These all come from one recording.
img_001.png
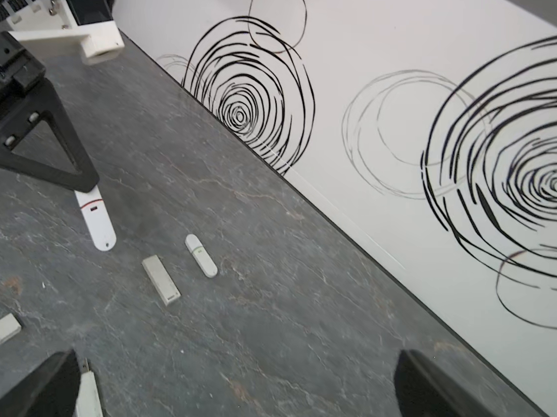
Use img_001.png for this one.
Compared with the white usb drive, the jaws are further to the right in the image.
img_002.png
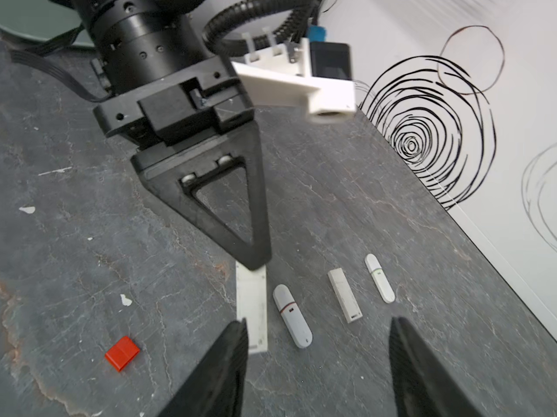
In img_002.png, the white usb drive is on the right.
